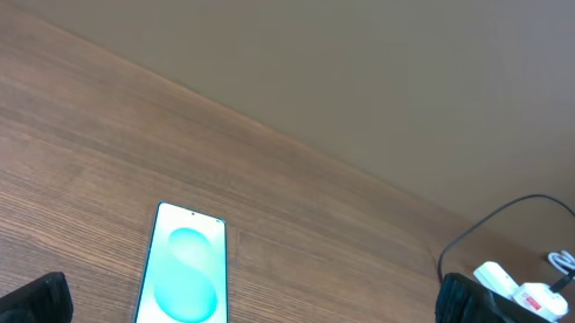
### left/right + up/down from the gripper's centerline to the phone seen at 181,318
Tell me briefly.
Adjust 55 mm left and 150 mm down.

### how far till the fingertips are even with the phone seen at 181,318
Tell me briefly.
121 mm forward.

